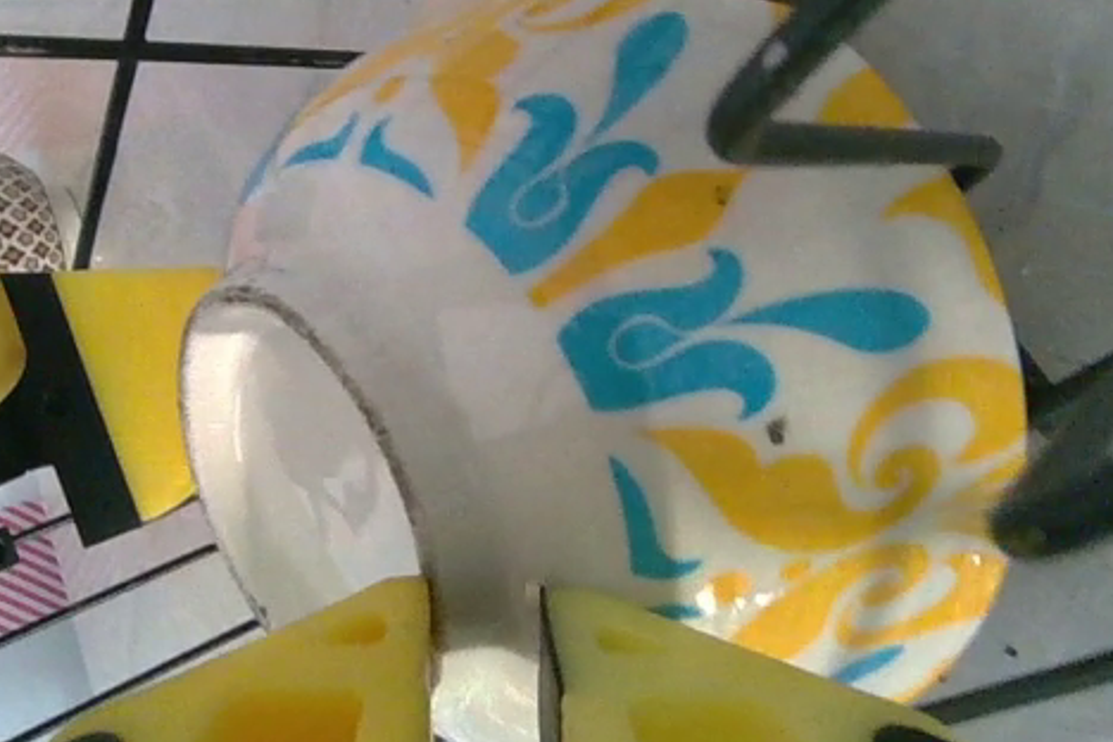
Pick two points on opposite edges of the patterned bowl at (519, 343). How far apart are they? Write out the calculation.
Actual size ≈ 10.1 cm
Opposite edges: (185, 406), (995, 274)
Size in the image = √((995 - 185)² + (406 - 274)²) = 821 px
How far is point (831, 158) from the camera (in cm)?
8.6
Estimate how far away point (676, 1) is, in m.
0.10
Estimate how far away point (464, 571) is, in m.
0.09
